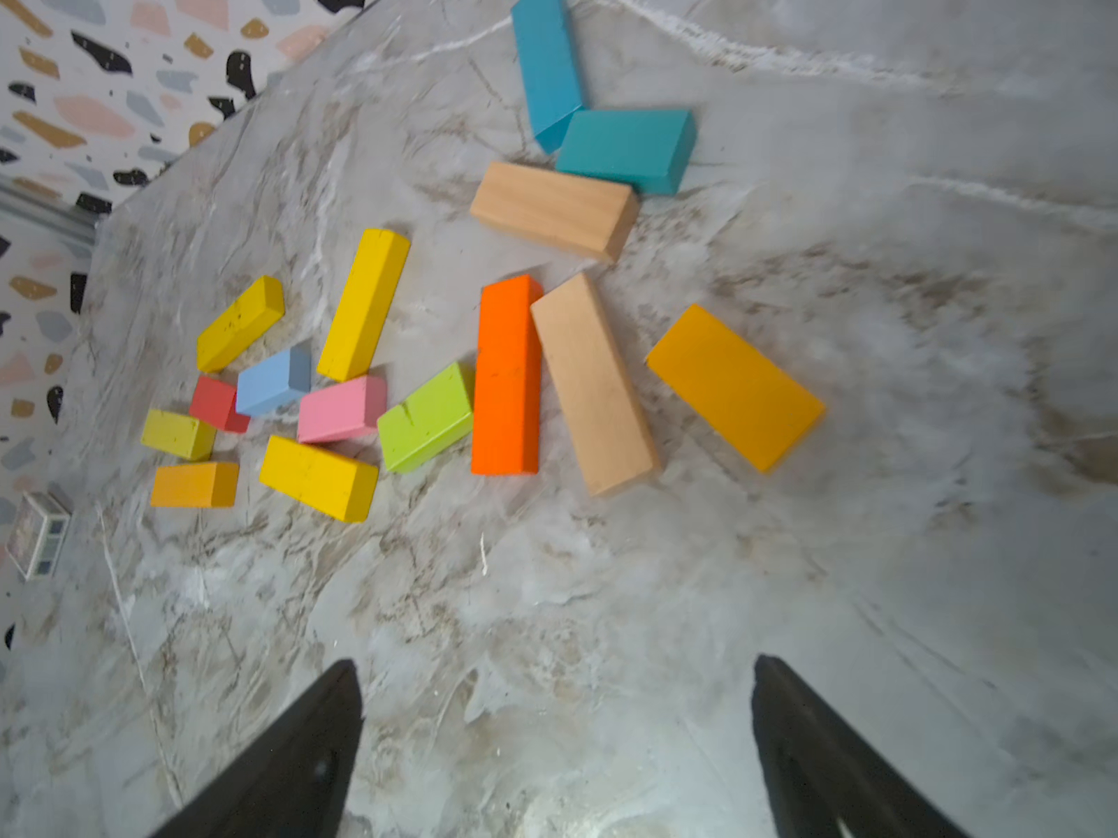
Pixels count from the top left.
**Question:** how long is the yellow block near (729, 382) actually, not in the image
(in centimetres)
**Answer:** 5.9 centimetres

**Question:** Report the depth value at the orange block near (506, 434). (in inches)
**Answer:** 8.4 inches

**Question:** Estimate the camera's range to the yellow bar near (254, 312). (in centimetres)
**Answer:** 34.4 centimetres

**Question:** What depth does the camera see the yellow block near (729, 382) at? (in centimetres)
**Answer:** 17.0 centimetres

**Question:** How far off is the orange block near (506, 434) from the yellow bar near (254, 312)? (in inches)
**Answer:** 9.9 inches

